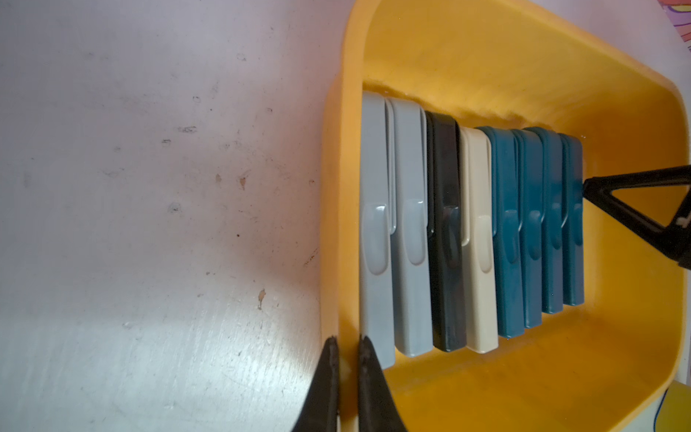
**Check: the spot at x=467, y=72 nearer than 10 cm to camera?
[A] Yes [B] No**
[B]

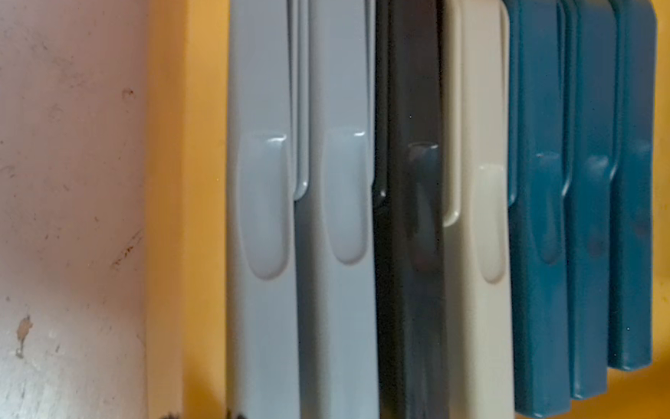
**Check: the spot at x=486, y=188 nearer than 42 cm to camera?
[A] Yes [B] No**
[A]

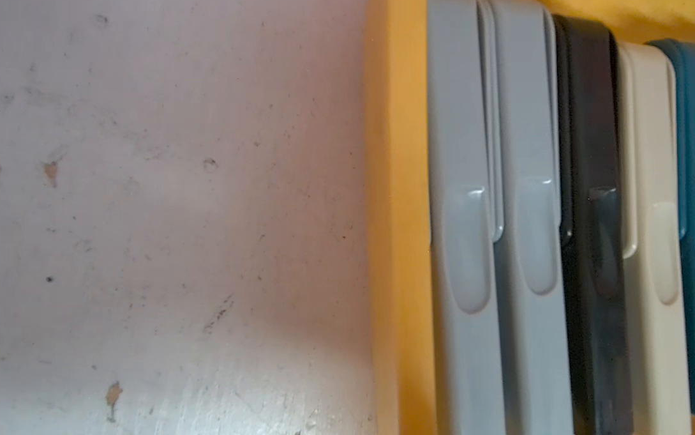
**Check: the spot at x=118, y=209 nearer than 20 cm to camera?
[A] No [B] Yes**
[B]

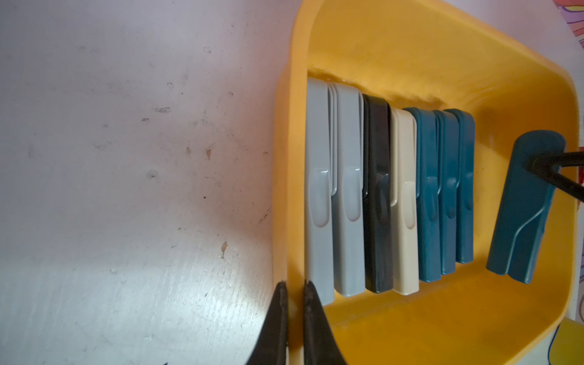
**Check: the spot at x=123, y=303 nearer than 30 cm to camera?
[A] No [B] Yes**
[B]

